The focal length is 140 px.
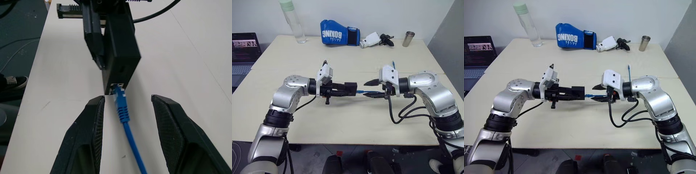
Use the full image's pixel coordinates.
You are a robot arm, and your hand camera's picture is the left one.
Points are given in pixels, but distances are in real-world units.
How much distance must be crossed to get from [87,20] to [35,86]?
0.552ft

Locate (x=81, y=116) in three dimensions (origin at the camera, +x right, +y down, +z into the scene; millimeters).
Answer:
(-17, 15, 72)

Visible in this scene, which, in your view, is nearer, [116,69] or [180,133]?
[180,133]

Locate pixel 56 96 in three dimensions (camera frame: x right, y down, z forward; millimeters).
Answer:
(-96, 16, 236)

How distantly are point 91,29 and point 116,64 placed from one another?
0.045 m

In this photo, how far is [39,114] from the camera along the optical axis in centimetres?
21.6

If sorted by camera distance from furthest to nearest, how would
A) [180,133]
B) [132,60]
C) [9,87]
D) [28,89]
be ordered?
[9,87], [28,89], [132,60], [180,133]

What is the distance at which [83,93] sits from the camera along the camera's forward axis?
24.2cm

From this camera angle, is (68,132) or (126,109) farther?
(126,109)

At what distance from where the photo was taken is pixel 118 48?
0.113 metres

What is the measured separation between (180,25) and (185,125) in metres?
0.396

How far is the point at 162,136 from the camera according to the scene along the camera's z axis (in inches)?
3.19

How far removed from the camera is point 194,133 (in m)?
0.062

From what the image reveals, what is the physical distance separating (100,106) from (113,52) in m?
0.050

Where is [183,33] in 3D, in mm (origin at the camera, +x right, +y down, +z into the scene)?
(177, -138, 373)

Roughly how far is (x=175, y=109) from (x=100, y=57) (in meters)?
0.089

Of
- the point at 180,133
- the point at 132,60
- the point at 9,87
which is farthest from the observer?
the point at 9,87

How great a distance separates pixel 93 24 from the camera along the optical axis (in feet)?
0.439

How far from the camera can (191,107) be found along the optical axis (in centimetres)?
25.6

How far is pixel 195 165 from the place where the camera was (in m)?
0.060

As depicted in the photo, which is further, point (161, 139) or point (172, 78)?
point (172, 78)

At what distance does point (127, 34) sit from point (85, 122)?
0.084m

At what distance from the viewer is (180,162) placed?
6.3cm
